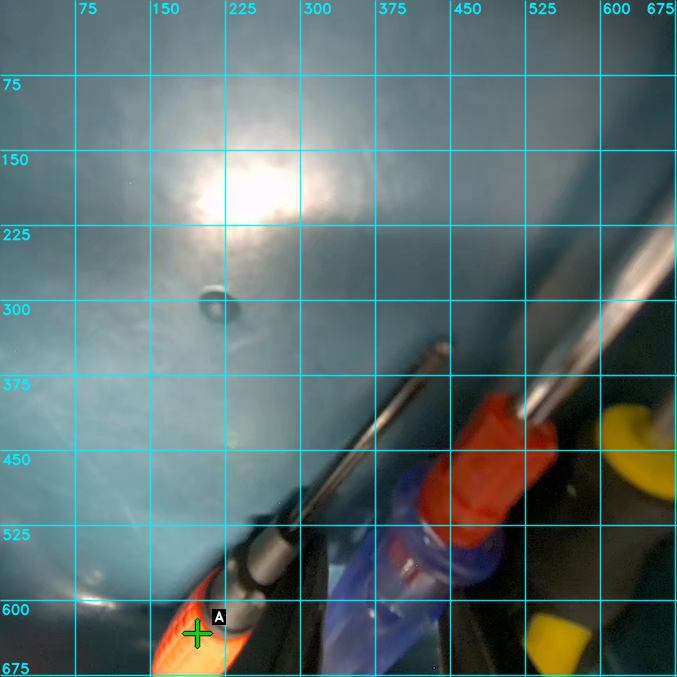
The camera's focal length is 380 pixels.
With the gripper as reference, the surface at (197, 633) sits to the left.
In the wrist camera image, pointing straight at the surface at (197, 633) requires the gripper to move down.
